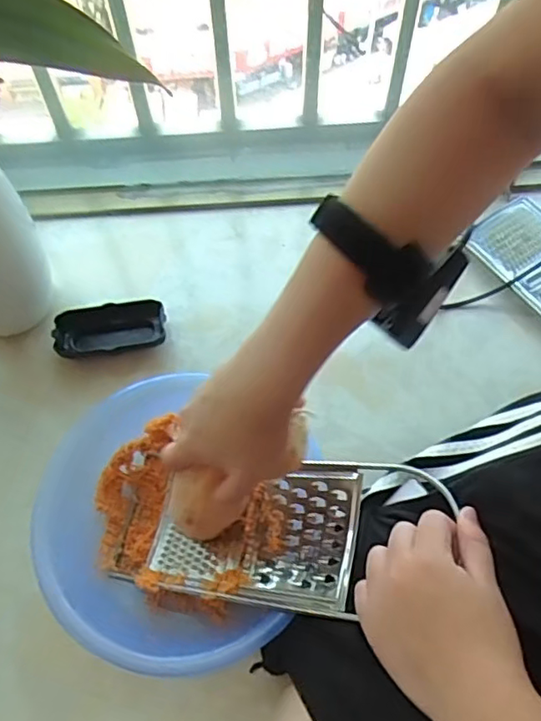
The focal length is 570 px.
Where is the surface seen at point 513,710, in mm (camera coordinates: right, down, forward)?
(118, 171, 281)

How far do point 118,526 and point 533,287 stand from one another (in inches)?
19.03

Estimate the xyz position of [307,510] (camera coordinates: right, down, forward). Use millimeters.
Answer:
(28, 114, 437)

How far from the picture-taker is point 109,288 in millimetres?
648

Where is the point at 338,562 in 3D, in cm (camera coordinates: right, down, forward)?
(4.8, 14.2, 40.6)

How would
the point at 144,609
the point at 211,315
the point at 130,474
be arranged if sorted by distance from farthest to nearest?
the point at 211,315 > the point at 130,474 > the point at 144,609

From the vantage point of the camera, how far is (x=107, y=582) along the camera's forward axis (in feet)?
1.549

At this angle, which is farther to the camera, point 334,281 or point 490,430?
point 490,430

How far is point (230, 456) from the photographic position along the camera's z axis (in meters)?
0.362

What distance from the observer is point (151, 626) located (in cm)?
45.3

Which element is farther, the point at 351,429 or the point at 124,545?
the point at 351,429

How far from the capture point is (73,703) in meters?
0.442

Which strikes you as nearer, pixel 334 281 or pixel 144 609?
pixel 334 281

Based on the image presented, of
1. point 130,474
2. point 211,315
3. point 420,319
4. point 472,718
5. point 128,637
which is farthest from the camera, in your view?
point 211,315

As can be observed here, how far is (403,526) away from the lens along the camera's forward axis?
0.381m

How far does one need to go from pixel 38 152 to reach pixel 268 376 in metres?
0.544

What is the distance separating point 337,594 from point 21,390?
0.375 metres

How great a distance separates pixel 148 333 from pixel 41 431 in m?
0.145

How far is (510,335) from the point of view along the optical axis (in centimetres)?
60.8

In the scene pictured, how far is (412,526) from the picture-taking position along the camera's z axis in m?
0.379

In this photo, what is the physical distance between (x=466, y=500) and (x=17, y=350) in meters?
0.457

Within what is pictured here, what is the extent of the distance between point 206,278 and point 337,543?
13.63 inches

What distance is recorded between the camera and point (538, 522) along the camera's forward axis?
345mm
